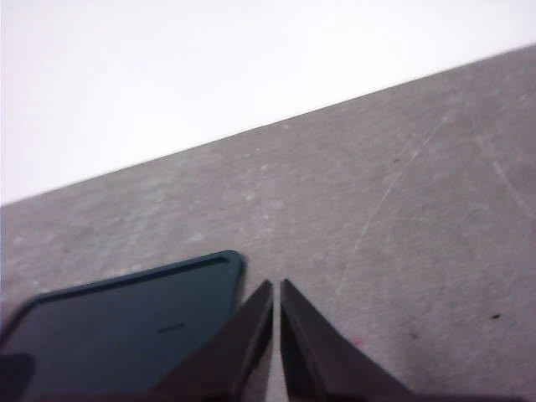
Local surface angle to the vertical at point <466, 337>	90 degrees
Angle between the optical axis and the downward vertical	62 degrees
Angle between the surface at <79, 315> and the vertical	89 degrees
